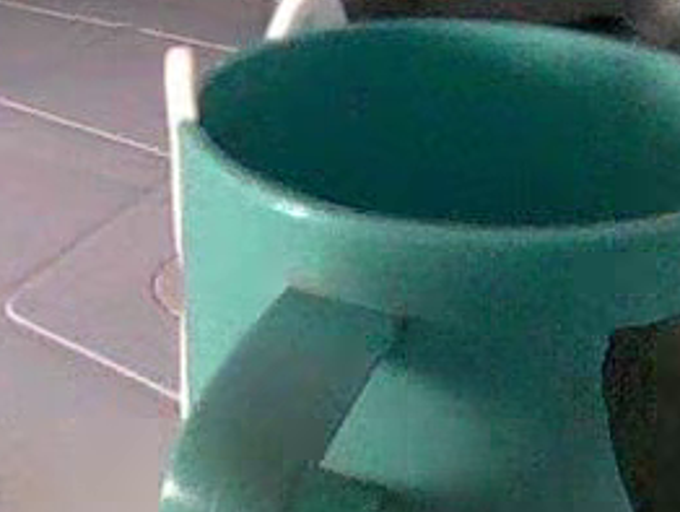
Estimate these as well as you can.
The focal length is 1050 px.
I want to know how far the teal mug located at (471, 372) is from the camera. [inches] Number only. 5.2
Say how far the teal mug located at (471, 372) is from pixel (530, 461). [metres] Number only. 0.017
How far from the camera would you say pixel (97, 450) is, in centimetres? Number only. 22.8
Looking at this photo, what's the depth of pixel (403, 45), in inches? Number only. 7.6
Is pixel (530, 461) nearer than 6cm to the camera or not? nope
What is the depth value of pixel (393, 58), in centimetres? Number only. 19.4
